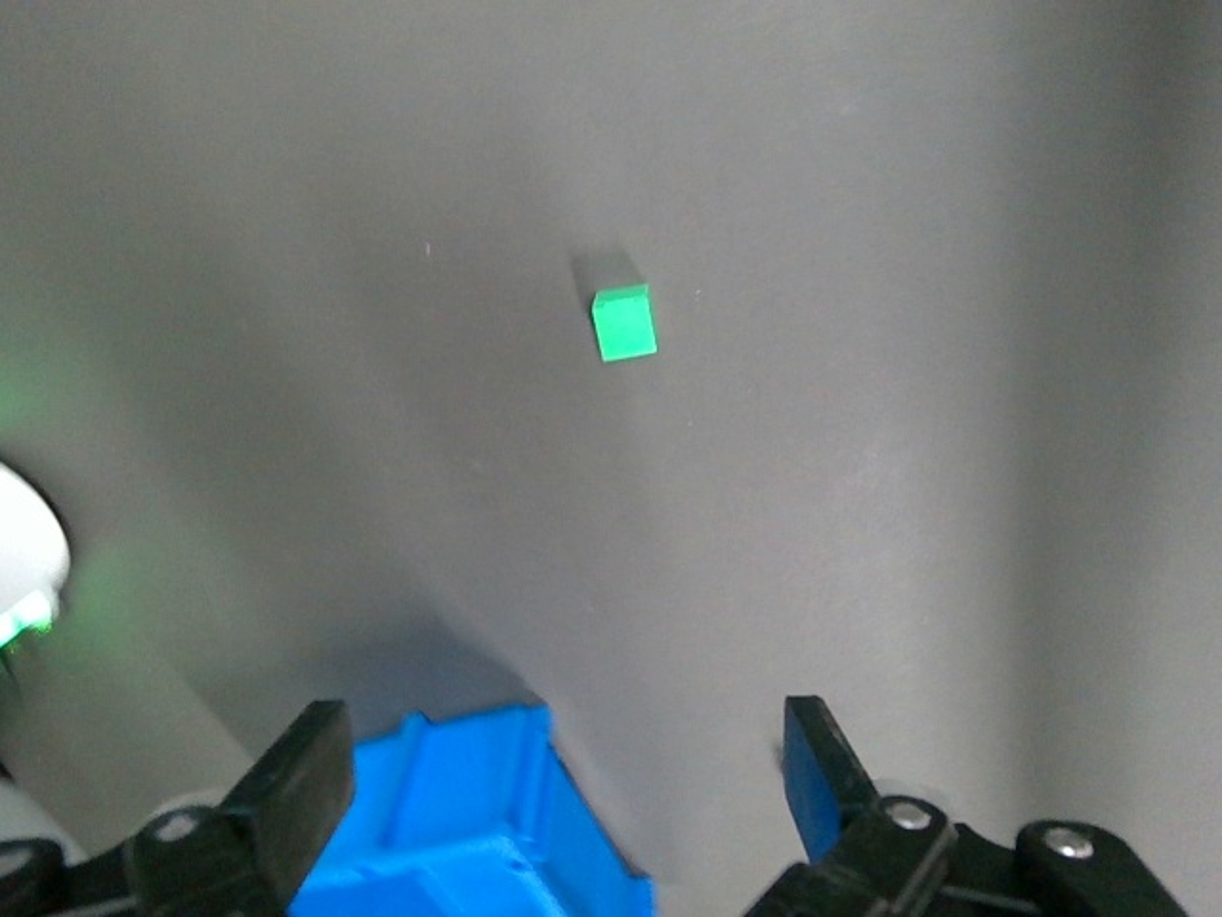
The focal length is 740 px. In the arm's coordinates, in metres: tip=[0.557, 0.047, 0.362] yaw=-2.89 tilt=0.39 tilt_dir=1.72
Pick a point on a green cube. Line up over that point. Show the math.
Green cube: pixel (621, 310)
Going straight down, the gripper lands at: (620, 319)
Error right in the image ~ 0.001 m
Error up in the image ~ 0.006 m
Image right, in the arm's axes = (cos(yaw), sin(yaw)) = (cos(-2.89), sin(-2.89)) = (-0.969, -0.249)
Image up, in the arm's axes = (-sin(yaw), cos(yaw)) = (0.249, -0.969)
Move = error right * image right + error up * image up = 0.001 * (-0.969, -0.249) + 0.006 * (0.249, -0.969) = (0.001, -0.006) m
Target = tip + move = (0.557, 0.047) + (0.001, -0.006) = (0.558, 0.041) m
Length of the move = sqrt(0.001**2 + (-0.006)**2) = 0.006 m
Lined up before the move (within 0.02 m)? 0.006 < 0.02, so yes
